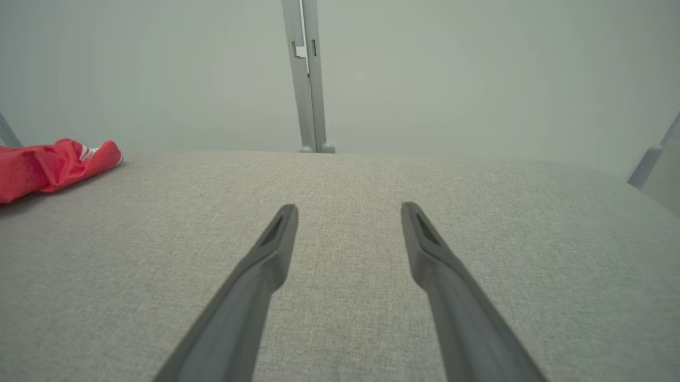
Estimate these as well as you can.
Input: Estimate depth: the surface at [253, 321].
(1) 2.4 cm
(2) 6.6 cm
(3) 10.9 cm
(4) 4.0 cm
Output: 2
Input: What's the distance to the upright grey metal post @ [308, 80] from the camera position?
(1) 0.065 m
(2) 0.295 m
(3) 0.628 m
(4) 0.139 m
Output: 3
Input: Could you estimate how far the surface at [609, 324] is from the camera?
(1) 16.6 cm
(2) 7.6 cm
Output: 1
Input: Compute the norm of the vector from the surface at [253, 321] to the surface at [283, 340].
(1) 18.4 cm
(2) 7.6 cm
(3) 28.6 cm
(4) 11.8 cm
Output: 4
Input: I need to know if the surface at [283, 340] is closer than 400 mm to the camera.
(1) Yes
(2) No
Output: 1
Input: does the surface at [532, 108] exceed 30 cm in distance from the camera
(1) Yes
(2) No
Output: 1
